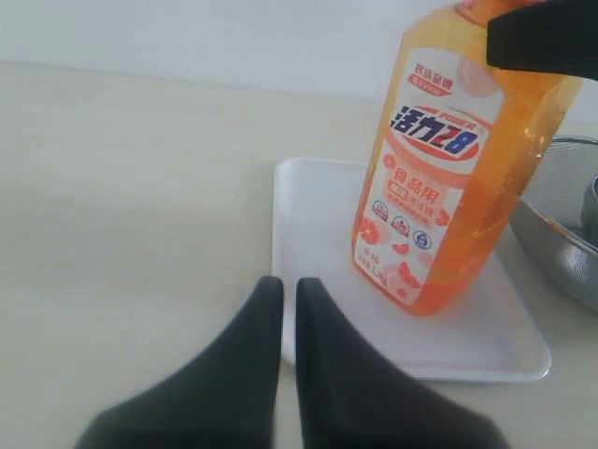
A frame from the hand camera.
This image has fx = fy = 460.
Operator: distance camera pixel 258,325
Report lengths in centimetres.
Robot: 8.8 centimetres
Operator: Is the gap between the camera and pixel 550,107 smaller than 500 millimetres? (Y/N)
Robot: Y
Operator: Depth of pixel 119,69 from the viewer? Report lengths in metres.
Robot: 0.638 metres
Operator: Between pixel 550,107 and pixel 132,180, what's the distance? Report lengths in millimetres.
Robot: 359 millimetres
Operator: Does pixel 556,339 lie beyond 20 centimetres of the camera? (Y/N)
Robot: Y
